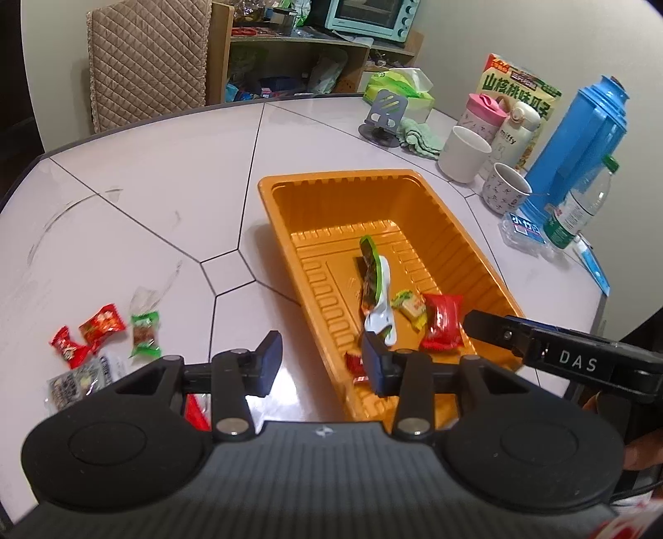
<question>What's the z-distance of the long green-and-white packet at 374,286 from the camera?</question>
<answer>approximately 299mm</answer>
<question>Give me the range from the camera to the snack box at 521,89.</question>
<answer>approximately 514mm</answer>
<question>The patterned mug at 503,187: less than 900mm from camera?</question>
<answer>yes</answer>
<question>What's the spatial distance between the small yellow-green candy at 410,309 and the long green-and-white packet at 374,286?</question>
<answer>approximately 48mm</answer>
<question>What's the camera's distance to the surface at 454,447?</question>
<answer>approximately 50mm</answer>
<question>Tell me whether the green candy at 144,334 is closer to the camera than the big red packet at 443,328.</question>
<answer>yes</answer>
